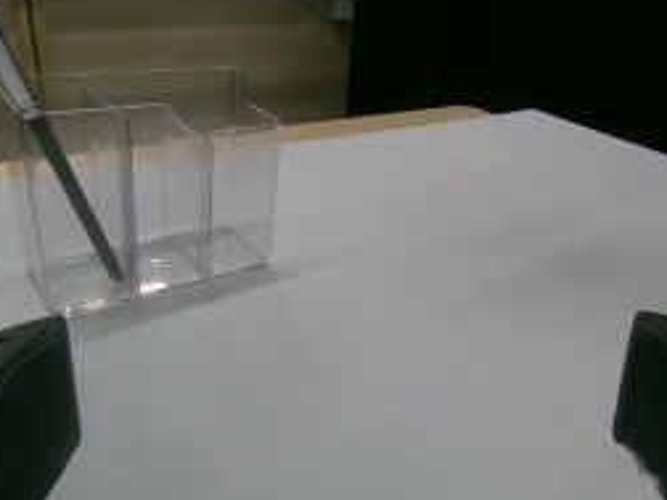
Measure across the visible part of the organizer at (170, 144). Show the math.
True span: about 11.7 cm
Edges: (140, 73), (151, 295)
Span in pixels = sqrt((151 - 140)^2 + (295 - 73)^2) = 222 px
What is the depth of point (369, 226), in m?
0.401
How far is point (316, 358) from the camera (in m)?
0.274
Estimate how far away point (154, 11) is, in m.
1.488
